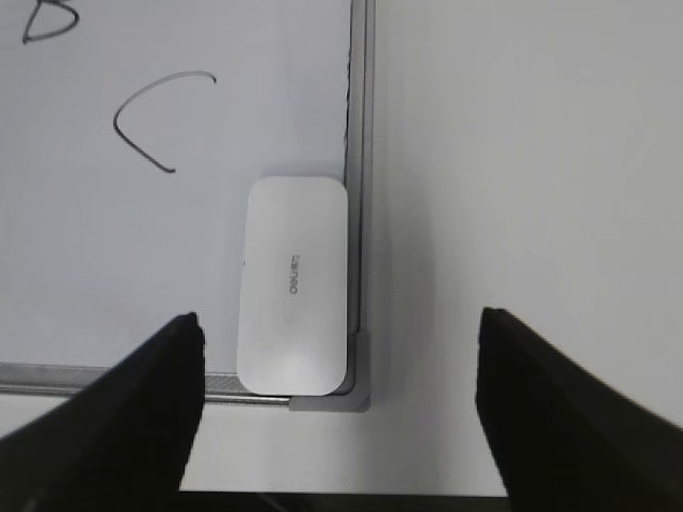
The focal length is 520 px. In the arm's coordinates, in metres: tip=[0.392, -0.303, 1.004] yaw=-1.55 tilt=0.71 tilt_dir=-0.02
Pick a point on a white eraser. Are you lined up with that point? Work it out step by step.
White eraser: at (292, 301)
Going straight down, the gripper lands at: (323, 372)
Offset right in the image ≈ -0.018 m
Offset up in the image ≈ 0.040 m
Image right, in the arm's axes = (cos(yaw), sin(yaw)) = (cos(-1.55), sin(-1.55)) = (0.021, -1.000)
Image up, in the arm's axes = (-sin(yaw), cos(yaw)) = (1.000, 0.021)
Move = offset right · image right + offset up · image up = -0.018 · (0.021, -1.000) + 0.040 · (1.000, 0.021) = (0.040, 0.019) m
Goal = tip + move = (0.392, -0.303) + (0.040, 0.019) = (0.432, -0.284) m
Length of the move = √(0.040² + 0.019²) = 0.044 m
Lined up (within 0.02 m)? 0.044 ≥ 0.02, so no
